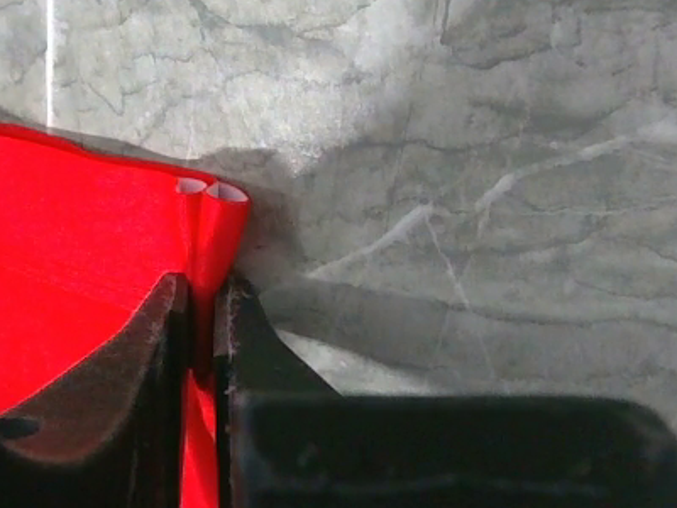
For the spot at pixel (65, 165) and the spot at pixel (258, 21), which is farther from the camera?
The spot at pixel (65, 165).

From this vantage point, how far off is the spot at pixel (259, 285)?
147mm.

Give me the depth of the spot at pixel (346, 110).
118mm.

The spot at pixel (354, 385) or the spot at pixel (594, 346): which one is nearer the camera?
The spot at pixel (594, 346).

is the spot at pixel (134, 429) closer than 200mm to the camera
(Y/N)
Y.

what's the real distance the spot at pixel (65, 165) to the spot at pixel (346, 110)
69mm.

